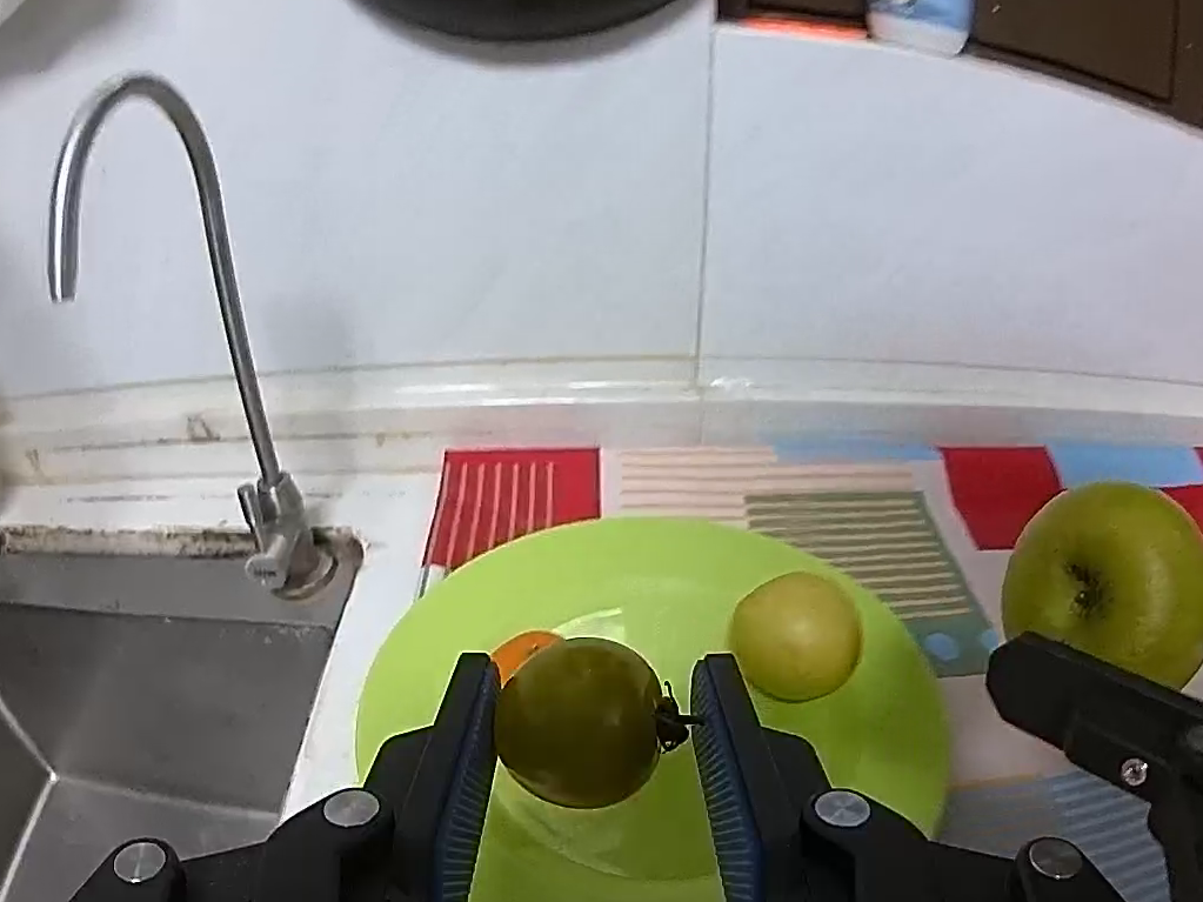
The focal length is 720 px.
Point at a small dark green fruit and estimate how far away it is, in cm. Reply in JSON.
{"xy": [581, 723], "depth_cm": 10.3}
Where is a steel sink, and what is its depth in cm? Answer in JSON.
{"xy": [17, 750], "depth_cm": 25.8}
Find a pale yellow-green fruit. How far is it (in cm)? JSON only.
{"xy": [795, 639], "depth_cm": 24.8}
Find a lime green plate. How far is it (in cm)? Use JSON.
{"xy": [875, 774], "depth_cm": 22.8}
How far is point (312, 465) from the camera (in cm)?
40.9
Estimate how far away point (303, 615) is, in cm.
33.8
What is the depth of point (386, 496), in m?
0.393
